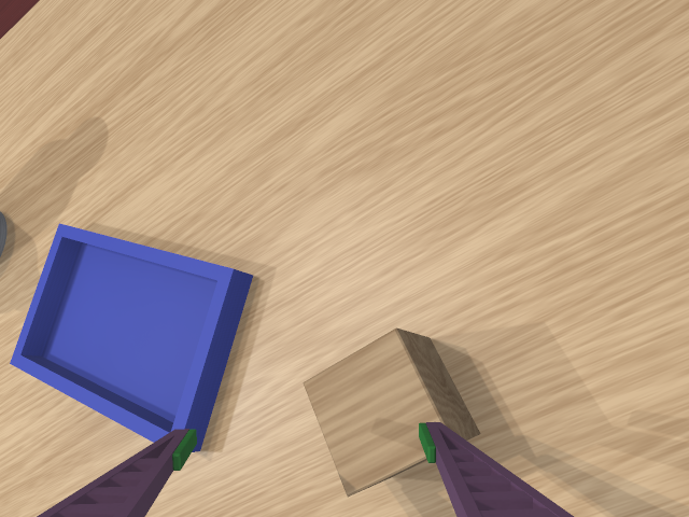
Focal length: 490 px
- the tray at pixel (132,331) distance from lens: 27.7 cm
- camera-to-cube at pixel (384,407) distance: 16.3 cm
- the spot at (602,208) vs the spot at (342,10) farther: The spot at (342,10)
